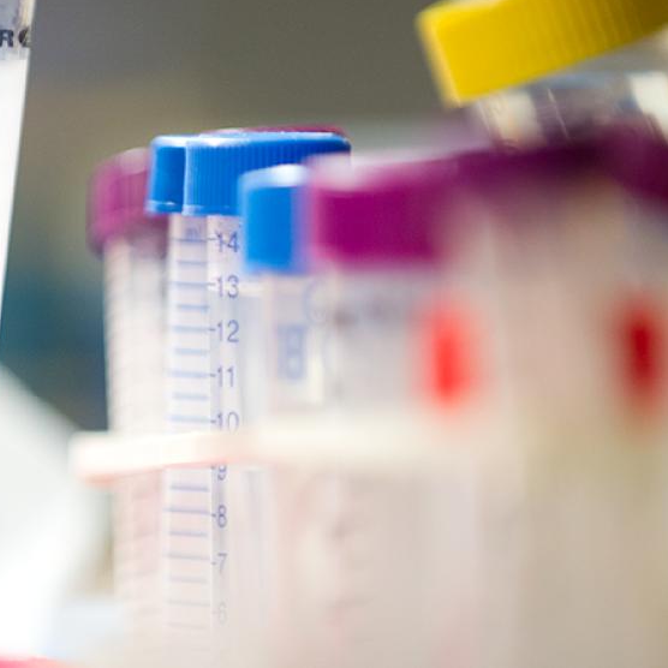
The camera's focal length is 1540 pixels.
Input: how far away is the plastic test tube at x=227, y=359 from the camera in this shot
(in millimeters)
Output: It's roughly 208 millimeters from the lens.
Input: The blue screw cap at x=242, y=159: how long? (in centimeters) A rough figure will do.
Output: Somewhere around 2 centimeters.
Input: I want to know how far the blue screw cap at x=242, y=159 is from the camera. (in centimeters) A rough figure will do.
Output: Approximately 20 centimeters.
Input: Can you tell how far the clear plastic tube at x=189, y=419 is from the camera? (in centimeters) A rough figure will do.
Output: About 22 centimeters.
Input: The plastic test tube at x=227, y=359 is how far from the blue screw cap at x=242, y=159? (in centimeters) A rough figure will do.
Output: Roughly 3 centimeters.
